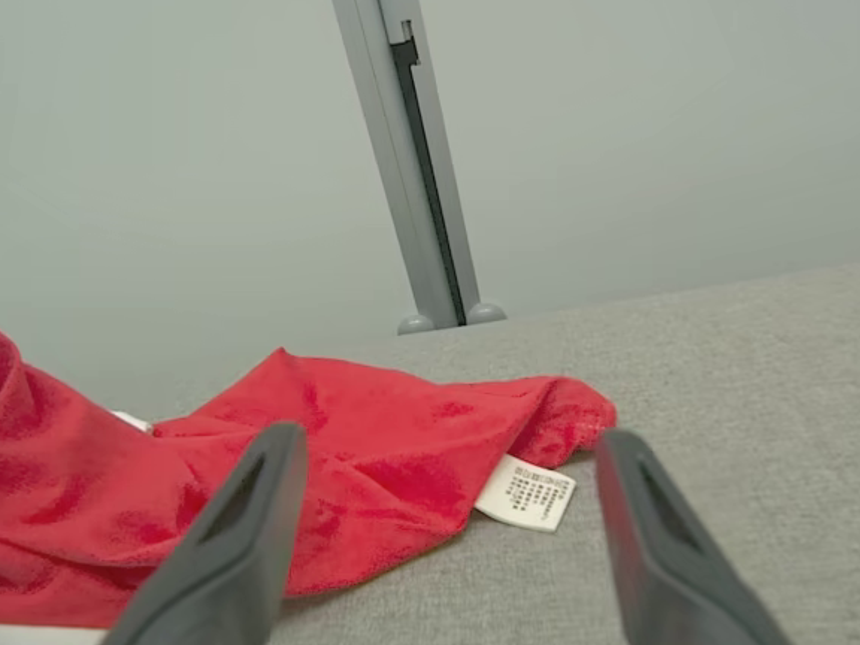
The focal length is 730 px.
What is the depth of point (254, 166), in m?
0.662
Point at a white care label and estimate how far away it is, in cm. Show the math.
Location: (524, 494)
Edges: (487, 482), (563, 509)
Span in the image = √((563 − 487)² + (509 − 482)²) = 81 px
Actual span ≈ 2.8 cm
Distance from the camera = focal length × actual span / span in the image = 730 × 2.8 / 81 = 25.2 cm
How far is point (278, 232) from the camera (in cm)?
69.4
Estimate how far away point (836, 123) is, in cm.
60.0
